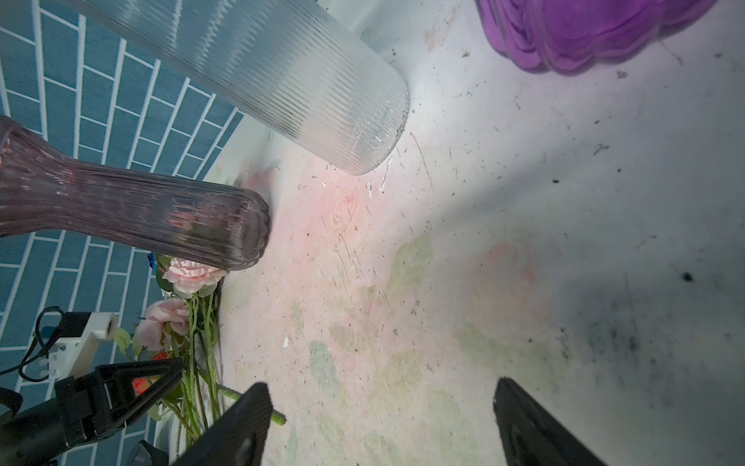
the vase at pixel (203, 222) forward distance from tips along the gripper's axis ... 211 mm
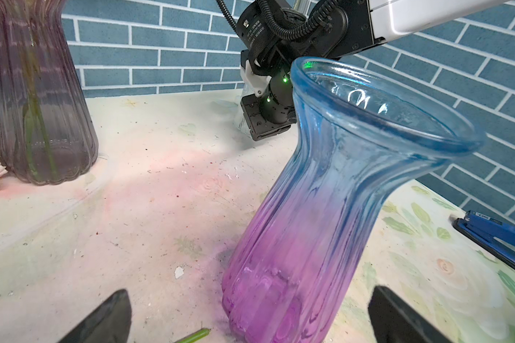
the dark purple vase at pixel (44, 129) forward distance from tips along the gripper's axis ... 197 mm
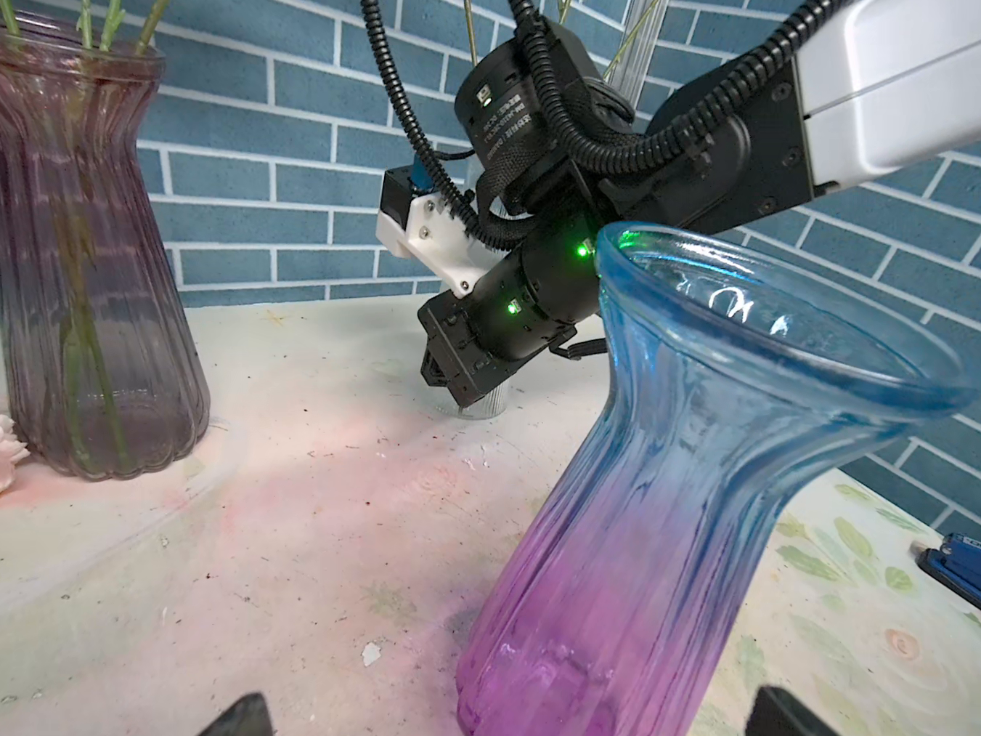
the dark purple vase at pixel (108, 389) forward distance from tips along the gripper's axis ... 198 mm
